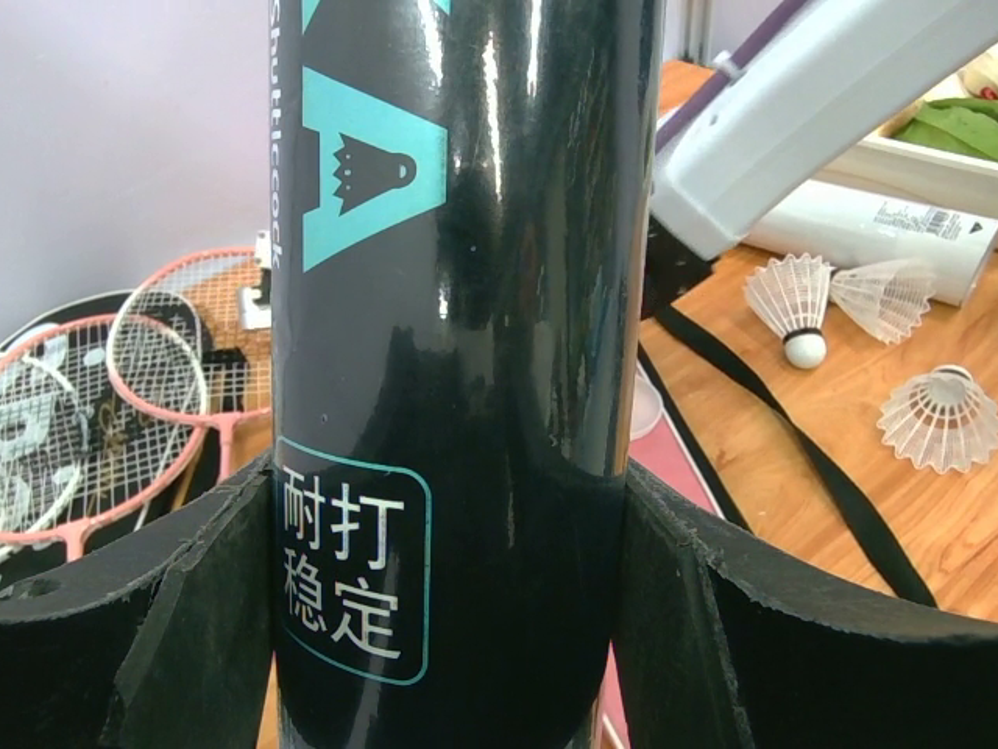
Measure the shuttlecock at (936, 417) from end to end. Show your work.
Real size ≈ 6.2 cm
Edges: (920, 375), (958, 470)
Apparent size = √((958 - 920)² + (470 - 375)²) = 102 px
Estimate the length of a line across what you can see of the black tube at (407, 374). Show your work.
Real size ≈ 5.4 cm
Edges: (275, 374), (629, 374)
Apparent size = 629 - 275 = 354 px
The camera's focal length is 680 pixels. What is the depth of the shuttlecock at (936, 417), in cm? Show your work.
Distance from the camera = focal length · real size / apparent size = 680 · 6.2 / 102 = 41.3 cm
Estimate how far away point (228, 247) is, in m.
0.738
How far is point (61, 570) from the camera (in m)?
0.081
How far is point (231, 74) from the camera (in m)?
0.648
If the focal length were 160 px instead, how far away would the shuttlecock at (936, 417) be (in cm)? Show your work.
Distance from the camera = focal length · real size / apparent size = 160 · 6.2 / 102 = 9.7 cm
